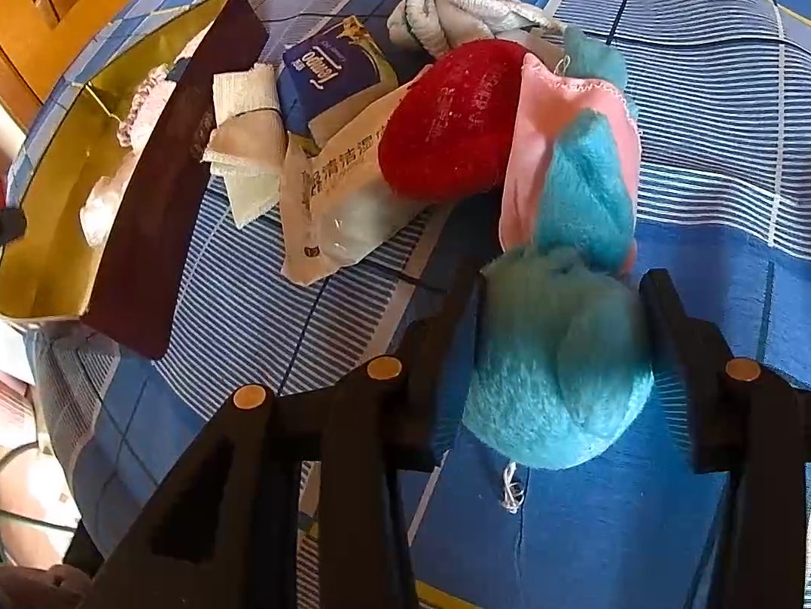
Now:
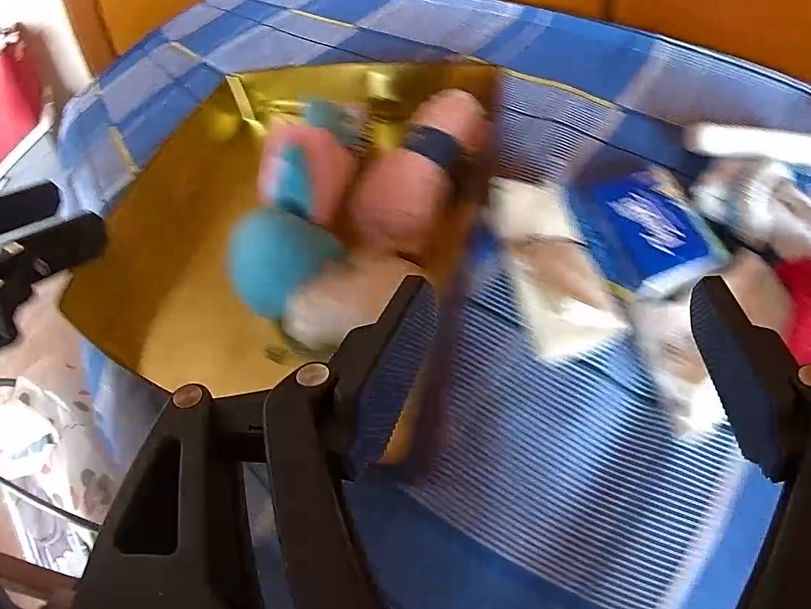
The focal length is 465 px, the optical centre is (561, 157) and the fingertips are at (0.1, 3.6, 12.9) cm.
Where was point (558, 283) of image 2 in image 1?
[229, 146]
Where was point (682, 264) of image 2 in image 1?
[347, 97]
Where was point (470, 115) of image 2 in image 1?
[204, 34]
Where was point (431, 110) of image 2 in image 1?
[189, 43]
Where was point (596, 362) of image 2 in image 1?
[272, 215]
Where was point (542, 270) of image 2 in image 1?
[218, 138]
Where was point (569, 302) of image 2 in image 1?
[228, 158]
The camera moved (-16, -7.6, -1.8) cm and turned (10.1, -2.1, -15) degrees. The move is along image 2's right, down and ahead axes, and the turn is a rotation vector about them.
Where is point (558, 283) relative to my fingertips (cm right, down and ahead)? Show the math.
In image 1: (229, 146)
Lens distortion: too large to triangulate
Depth by eye ≈ 22.1 cm
Right of the camera ≈ -0.2 cm
Down from the camera ≈ 6.2 cm
Offset = (right, down, depth) - fingertips = (-0.2, 6.2, 22.1) - (0.1, 3.6, 12.9) = (-0.3, 2.6, 9.2) cm
Between the fingers? no
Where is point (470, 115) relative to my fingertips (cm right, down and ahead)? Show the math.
In image 1: (204, 34)
Lens distortion: too large to triangulate
Depth by eye ≈ 31.0 cm
Right of the camera = (x - centre x) * depth / focal length = (470 - 561) * 31.0 / 465 = -6.1 cm
Down from the camera = (y - centre y) * depth / focal length = (115 - 157) * 31.0 / 465 = -2.8 cm
Offset = (right, down, depth) - fingertips = (-6.1, -2.8, 31.0) - (0.1, 3.6, 12.9) = (-6.2, -6.4, 18.1) cm
Between the fingers? no
